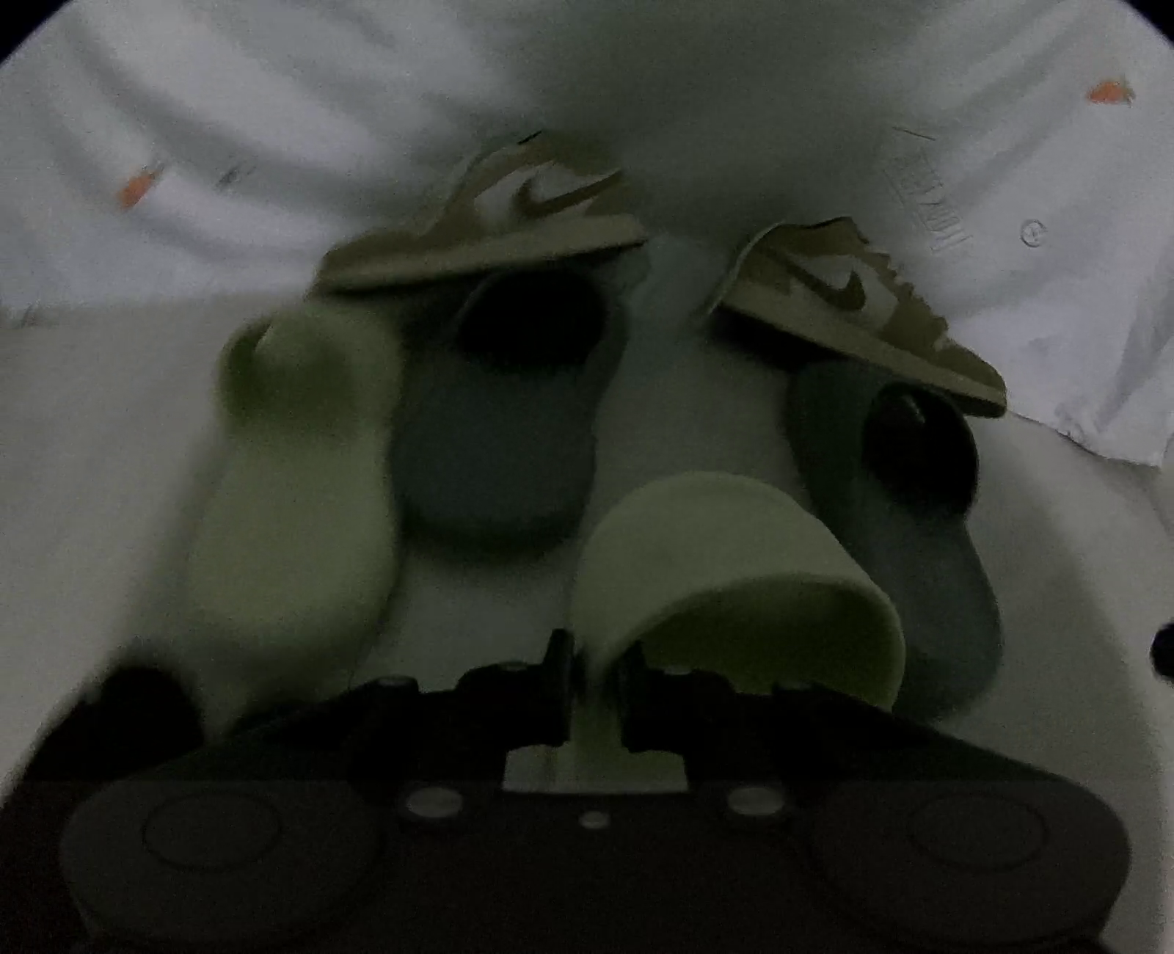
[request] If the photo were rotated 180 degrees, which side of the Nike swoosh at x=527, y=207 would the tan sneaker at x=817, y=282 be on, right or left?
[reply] left
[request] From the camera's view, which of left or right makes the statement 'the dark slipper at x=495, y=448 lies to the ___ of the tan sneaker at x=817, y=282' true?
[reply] left
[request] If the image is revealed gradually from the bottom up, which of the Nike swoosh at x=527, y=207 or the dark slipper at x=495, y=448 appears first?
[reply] the dark slipper
